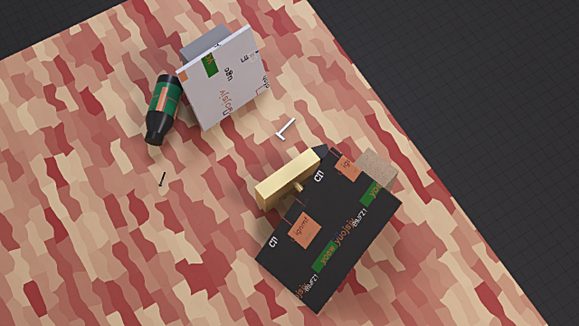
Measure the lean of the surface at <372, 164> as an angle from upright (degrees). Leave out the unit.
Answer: 90
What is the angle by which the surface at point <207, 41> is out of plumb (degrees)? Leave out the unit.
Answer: 90
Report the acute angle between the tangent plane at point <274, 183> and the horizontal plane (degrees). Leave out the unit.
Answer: 0
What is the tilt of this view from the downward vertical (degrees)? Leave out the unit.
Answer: 23
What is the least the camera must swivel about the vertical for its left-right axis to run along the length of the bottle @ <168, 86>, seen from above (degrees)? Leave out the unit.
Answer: 79
